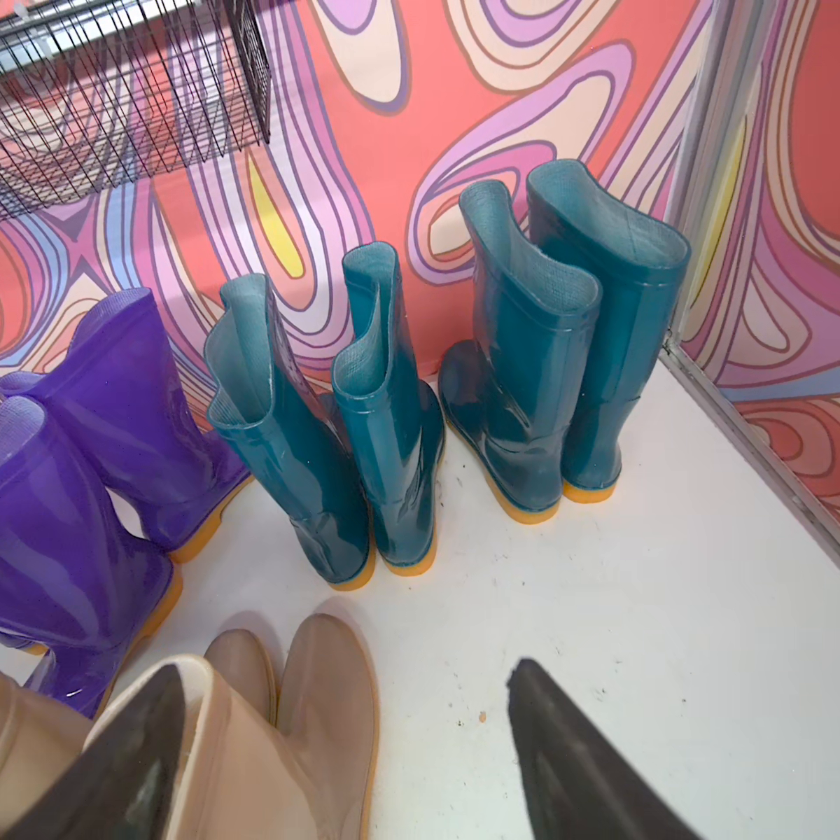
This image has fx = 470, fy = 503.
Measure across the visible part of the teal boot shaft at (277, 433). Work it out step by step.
Actual size ≈ 27.2 cm
Edge pixels: (222, 315), (349, 586)
Size in pixels = √((349 - 222)² + (586 - 315)²) = 299 px
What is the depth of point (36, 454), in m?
0.343
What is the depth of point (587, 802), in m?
0.066
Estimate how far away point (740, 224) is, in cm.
49.1
